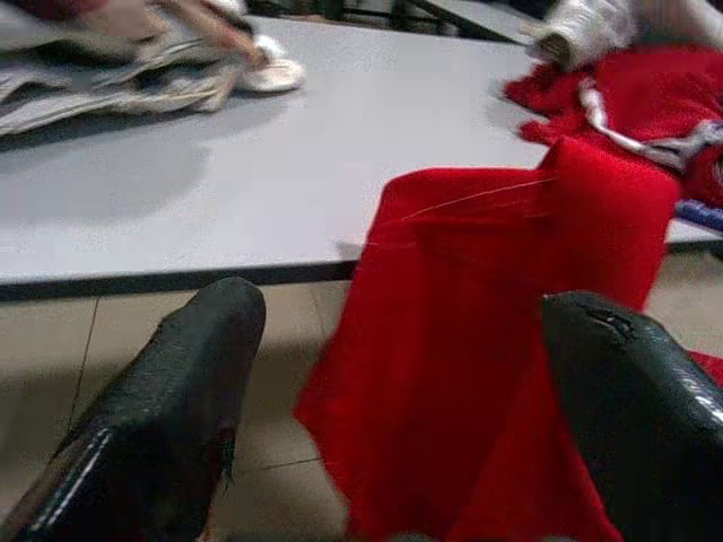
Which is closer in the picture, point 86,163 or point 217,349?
point 217,349

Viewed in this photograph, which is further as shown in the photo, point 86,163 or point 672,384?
point 86,163

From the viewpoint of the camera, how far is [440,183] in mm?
233

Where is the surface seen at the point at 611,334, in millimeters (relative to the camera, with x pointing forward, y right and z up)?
(74, 40, -10)

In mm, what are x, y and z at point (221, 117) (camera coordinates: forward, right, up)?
(422, -131, 142)

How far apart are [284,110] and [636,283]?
1.238 ft

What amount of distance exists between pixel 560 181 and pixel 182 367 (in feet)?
0.582

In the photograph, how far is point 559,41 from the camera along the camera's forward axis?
1.775 ft

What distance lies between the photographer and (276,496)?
0.809 metres

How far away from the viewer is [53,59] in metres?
0.318

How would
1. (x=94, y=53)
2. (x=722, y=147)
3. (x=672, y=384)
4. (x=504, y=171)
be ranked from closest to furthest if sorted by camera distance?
(x=672, y=384) < (x=504, y=171) < (x=94, y=53) < (x=722, y=147)

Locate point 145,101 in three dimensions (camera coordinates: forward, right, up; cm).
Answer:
(37.8, -18.1, 14.2)

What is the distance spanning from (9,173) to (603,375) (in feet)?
1.236

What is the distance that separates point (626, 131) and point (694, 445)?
1.735 feet

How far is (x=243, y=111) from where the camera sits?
0.440m

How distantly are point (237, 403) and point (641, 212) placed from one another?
16.4 cm

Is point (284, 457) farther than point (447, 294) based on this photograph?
Yes

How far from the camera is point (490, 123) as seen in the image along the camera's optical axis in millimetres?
508

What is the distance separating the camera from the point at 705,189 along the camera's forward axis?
0.413 metres

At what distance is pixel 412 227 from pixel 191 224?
145mm

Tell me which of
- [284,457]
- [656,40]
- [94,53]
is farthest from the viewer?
[284,457]

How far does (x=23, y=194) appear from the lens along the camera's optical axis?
0.966 feet

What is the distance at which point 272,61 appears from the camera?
49.7cm
